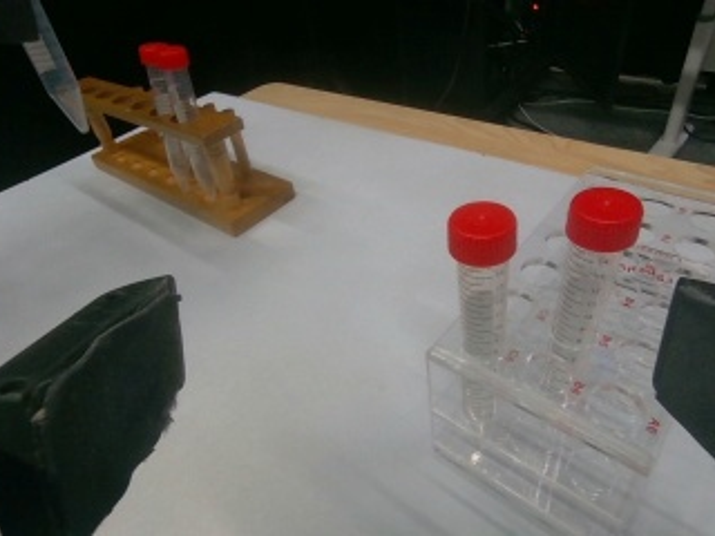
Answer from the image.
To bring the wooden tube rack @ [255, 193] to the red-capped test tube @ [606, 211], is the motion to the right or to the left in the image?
Right.
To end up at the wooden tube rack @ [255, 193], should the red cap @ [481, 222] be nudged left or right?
Left.
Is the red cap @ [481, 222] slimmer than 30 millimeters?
Yes.
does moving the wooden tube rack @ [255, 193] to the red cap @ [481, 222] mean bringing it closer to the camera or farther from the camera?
Closer.
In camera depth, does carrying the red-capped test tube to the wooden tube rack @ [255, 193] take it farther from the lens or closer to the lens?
Farther.
